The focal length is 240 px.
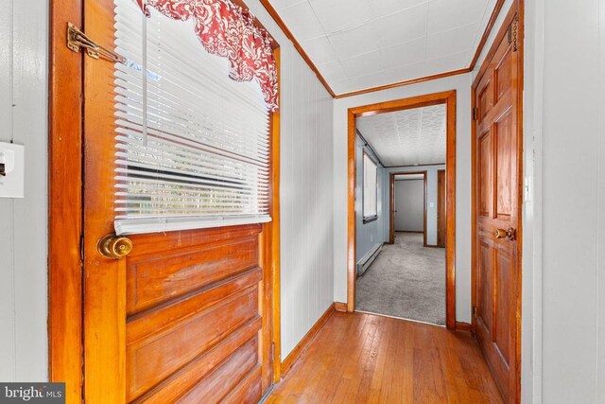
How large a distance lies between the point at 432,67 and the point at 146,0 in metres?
2.18

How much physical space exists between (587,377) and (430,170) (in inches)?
265

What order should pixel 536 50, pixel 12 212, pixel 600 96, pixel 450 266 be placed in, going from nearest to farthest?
pixel 12 212 → pixel 600 96 → pixel 536 50 → pixel 450 266

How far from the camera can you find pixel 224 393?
1.15 meters

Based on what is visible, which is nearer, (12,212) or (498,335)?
(12,212)

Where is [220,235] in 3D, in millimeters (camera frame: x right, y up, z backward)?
(-384, -156, -1136)

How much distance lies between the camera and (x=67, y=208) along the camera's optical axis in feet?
2.06

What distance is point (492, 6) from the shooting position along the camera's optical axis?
1.44m

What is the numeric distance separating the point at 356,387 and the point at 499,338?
3.11 feet

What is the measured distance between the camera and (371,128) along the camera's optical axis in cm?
379

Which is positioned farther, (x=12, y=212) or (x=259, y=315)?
(x=259, y=315)

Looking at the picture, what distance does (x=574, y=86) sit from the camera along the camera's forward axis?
2.69ft

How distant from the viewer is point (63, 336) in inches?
24.1

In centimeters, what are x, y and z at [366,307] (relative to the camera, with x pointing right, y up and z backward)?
(71, -118, -268)

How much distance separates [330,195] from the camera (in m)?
2.59

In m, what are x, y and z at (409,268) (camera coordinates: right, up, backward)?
(1.94, -1.20, -4.36)

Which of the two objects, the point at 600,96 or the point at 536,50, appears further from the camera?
the point at 536,50

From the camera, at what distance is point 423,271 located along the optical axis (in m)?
4.19

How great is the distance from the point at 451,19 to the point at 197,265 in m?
2.09

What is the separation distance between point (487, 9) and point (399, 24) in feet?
1.65

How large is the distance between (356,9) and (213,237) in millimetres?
1572

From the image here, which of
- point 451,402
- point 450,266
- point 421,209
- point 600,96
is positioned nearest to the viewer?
point 600,96

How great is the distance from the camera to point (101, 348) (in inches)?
27.4
